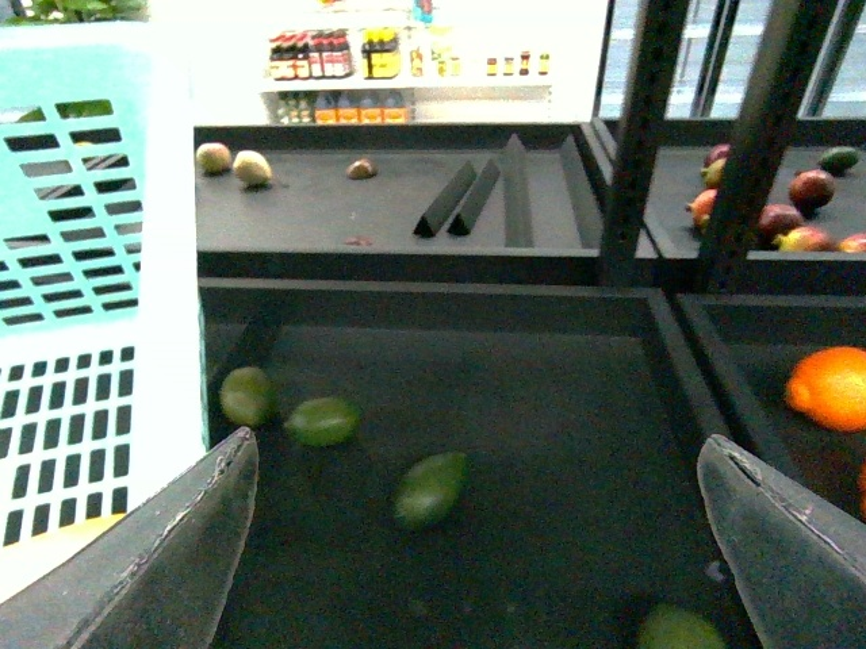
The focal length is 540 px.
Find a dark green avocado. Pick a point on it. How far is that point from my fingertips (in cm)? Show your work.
Where the fingertips would meet: pixel (475, 451), depth ≈ 10.0 cm
Dark green avocado: pixel (430, 488), depth ≈ 54.8 cm
Ahead = object depth − fingertip depth = 54.8 − 10.0 = 44.8 cm
Right of the fingertips ≈ -1.0 cm
Down from the fingertips ≈ 13.9 cm
Distance = √(ahead² + right² + down²) = √(44.8² + (-1.0)² + 13.9²) = 46.9 cm
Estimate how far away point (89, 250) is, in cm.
33.6
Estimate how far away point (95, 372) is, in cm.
38.3
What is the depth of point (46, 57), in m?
0.26
